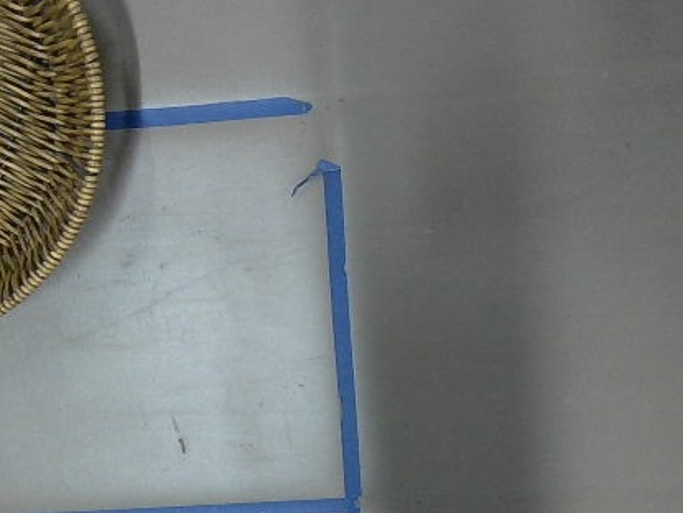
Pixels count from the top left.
### Report the depth value at the surface at <13, 48>.
400mm.

### What's the distance from my viewpoint to the surface at <51, 510>?
450mm.

### Give me the range from the camera to the surface at <63, 512>.
450mm.

### i need the depth for the surface at <583, 339>
433mm.

### Is the separation between the surface at <553, 332> and the camera under 640mm? Answer yes or no.
Yes.

### what is distance of the surface at <560, 508> to the camera
450mm.

